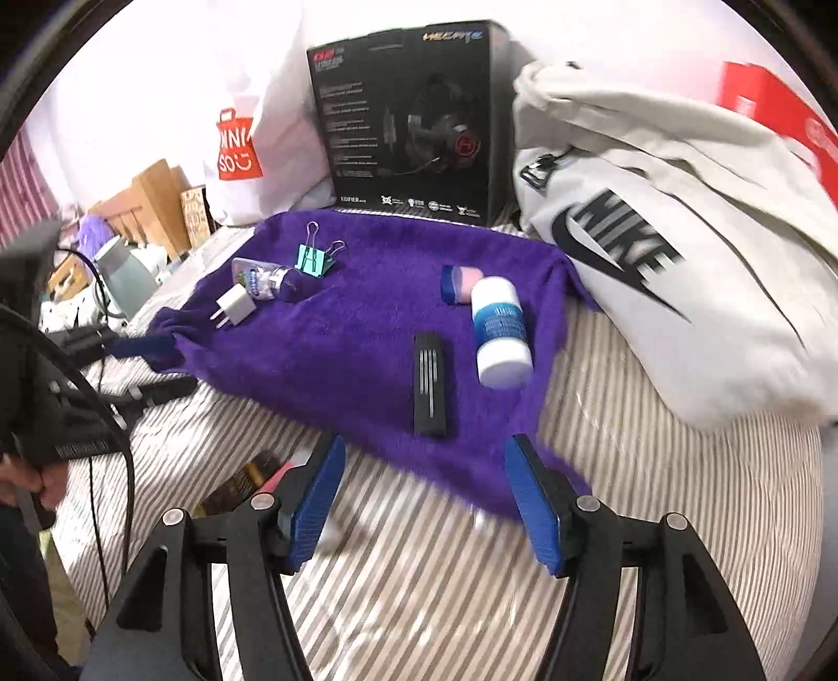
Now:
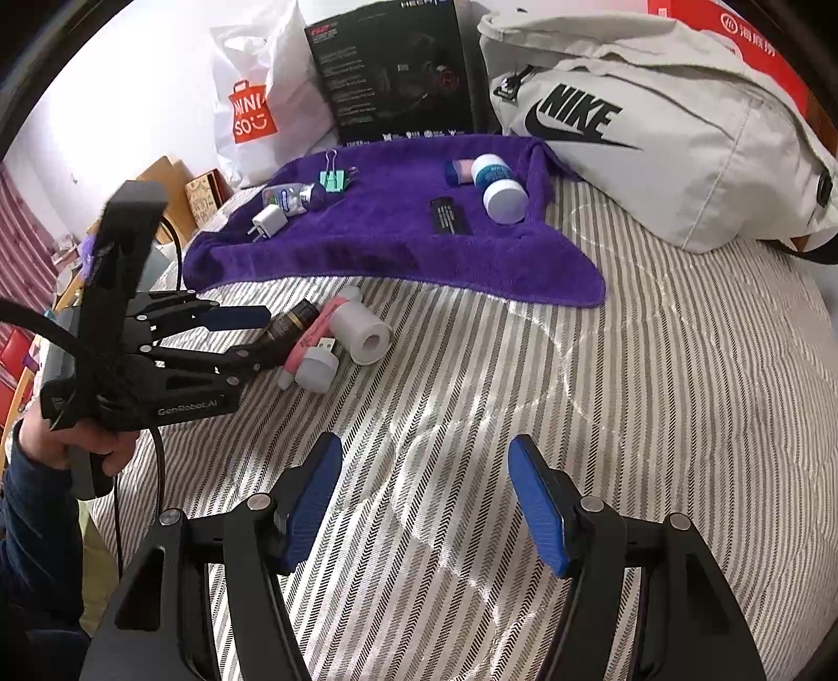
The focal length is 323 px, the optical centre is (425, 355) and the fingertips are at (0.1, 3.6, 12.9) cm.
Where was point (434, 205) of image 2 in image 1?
[418, 344]
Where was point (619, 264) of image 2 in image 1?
[618, 459]
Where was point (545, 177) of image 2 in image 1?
[561, 313]
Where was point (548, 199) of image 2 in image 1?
[558, 344]
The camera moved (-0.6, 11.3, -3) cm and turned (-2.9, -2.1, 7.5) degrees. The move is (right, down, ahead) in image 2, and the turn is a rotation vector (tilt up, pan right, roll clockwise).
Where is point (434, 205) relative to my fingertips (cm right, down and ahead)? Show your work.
Match in image 1: (418, 344)
Lens distortion: too large to triangulate
Depth: about 26.0 cm
Right of the camera: about 0.8 cm
Down from the camera: about -13.1 cm
From the fingertips = (right, down, depth) - fingertips = (0.8, -13.1, 26.0) - (0.1, 3.6, 12.9) = (0.7, -16.7, 13.1) cm
Between the fingers? no
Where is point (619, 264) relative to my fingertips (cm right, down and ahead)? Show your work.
Match in image 1: (618, 459)
Lens distortion: too large to triangulate
Depth: about 20.8 cm
Right of the camera: about 14.9 cm
Down from the camera: about -7.0 cm
From the fingertips = (right, down, depth) - fingertips = (14.9, -7.0, 20.8) - (0.1, 3.6, 12.9) = (14.8, -10.6, 7.9) cm
Between the fingers? no
